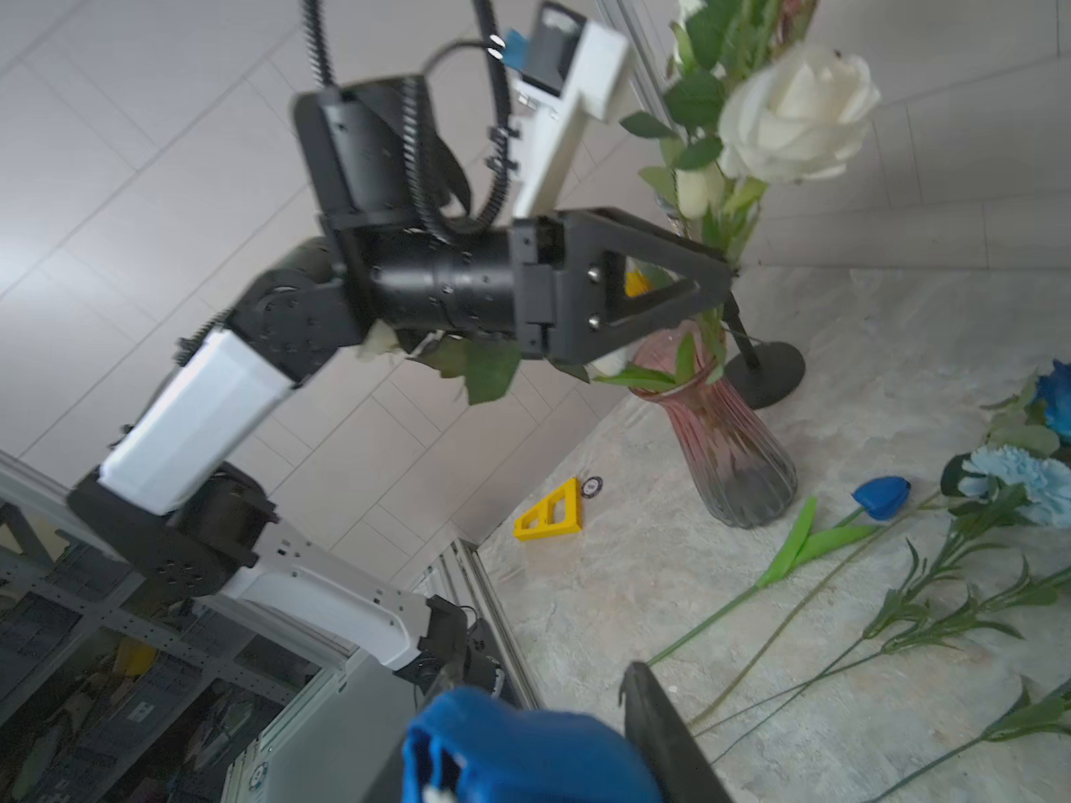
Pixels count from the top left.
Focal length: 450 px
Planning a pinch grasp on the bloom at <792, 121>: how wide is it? The bloom at <792, 121>: about 7.9 cm.
